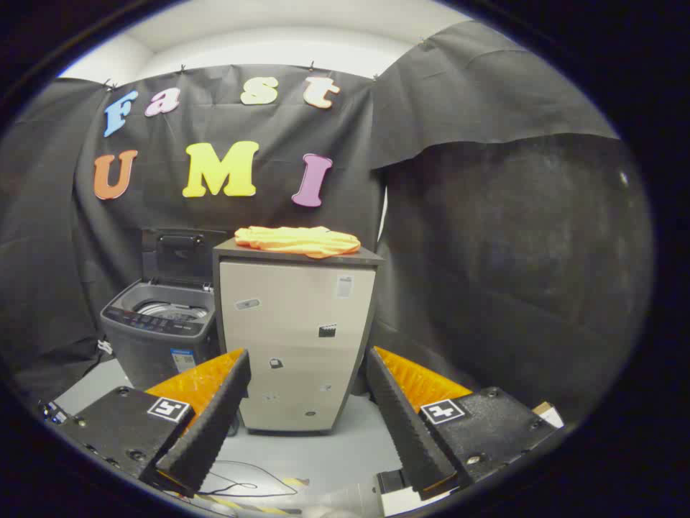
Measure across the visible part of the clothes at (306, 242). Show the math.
True size ≈ 29.5 cm
Endpoints: (235, 241), (361, 243)
Apparent size = √((361 − 235)² + (243 − 241)²) = 126 px
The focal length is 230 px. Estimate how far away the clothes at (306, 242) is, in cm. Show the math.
Depth = focal length × true size / apparent size = 230 × 29.5 / 126 = 53.8 cm
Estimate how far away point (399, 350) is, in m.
0.889
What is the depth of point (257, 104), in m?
0.869
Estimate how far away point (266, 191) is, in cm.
102.0
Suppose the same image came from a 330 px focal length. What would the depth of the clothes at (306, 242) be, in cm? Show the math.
Depth = focal length × true size / apparent size = 330 × 29.5 / 126 = 77.3 cm
